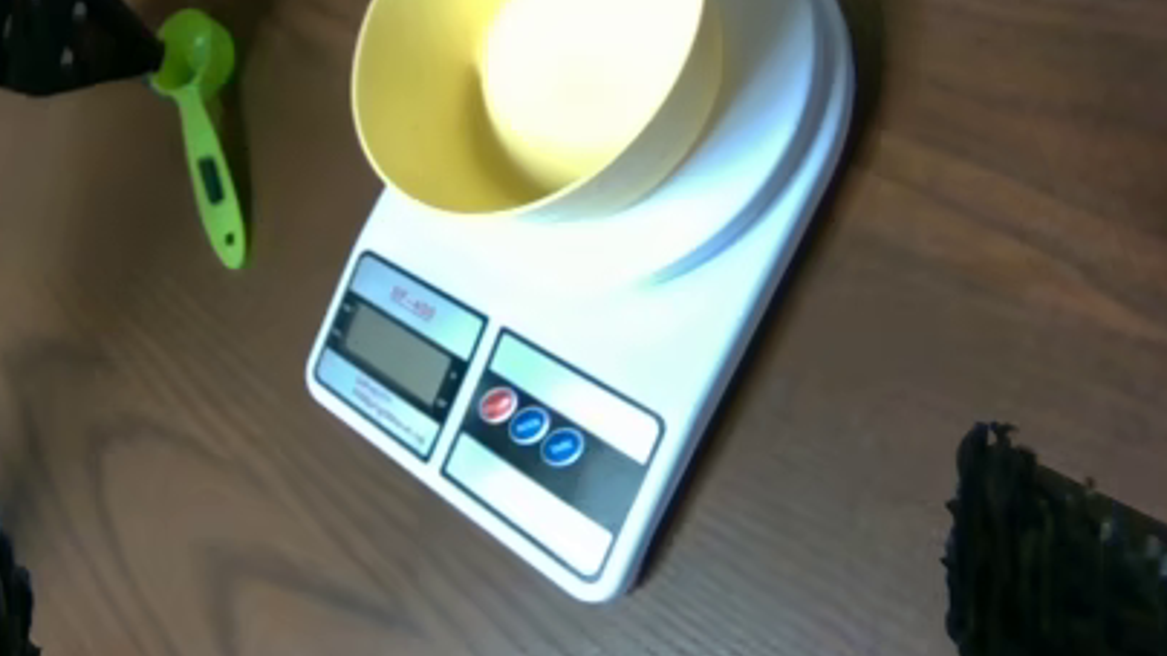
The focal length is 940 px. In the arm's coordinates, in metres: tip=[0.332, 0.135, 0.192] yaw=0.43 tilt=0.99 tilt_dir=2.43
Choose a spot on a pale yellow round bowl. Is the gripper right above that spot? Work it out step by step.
Pale yellow round bowl: pixel (538, 50)
Spot straight below the gripper: (864, 633)
Offset right in the image ≈ -0.064 m
Offset up in the image ≈ 0.180 m
Image right, in the arm's axes = (cos(yaw), sin(yaw)) = (cos(0.43), sin(0.43)) = (0.909, 0.417)
Image up, in the arm's axes = (-sin(yaw), cos(yaw)) = (-0.417, 0.909)
Move = offset right · image right + offset up · image up = -0.064 · (0.909, 0.417) + 0.180 · (-0.417, 0.909) = (-0.133, 0.137) m
New position = tip + move = (0.332, 0.135) + (-0.133, 0.137) = (0.199, 0.272) m
Distance to move = √((-0.133)² + 0.137²) = 0.191 m
Lined up (within 0.02 m)? 0.191 ≥ 0.02, so no
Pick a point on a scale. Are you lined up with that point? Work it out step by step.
Scale: pixel (527, 354)
Spot straight below the gripper: (864, 633)
Offset right in the image ≈ -0.087 m
Offset up in the image ≈ 0.086 m
Image right, in the arm's axes = (cos(yaw), sin(yaw)) = (cos(0.43), sin(0.43)) = (0.909, 0.417)
Image up, in the arm's axes = (-sin(yaw), cos(yaw)) = (-0.417, 0.909)
Move = offset right · image right + offset up · image up = -0.087 · (0.909, 0.417) + 0.086 · (-0.417, 0.909) = (-0.115, 0.042) m
New position = tip + move = (0.332, 0.135) + (-0.115, 0.042) = (0.217, 0.177) m
Distance to move = √((-0.115)² + 0.042²) = 0.122 m
Lined up (within 0.02 m)? 0.122 ≥ 0.02, so no
